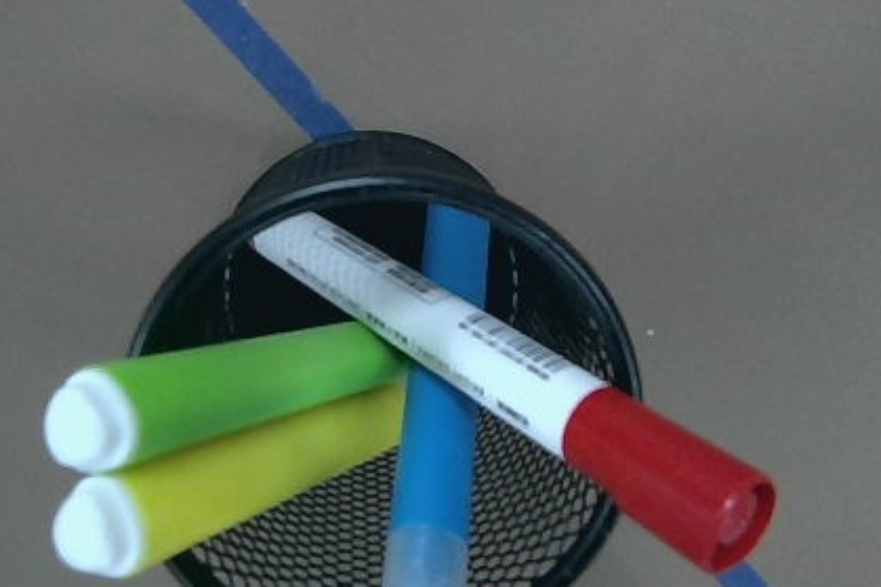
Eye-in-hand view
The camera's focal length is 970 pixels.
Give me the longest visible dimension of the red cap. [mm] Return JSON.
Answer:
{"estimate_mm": 32}
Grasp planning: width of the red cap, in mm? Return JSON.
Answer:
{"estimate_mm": 15}
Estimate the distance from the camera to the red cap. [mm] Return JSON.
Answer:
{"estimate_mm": 139}
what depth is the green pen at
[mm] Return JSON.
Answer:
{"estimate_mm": 138}
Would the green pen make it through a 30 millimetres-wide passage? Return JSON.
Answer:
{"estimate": true}
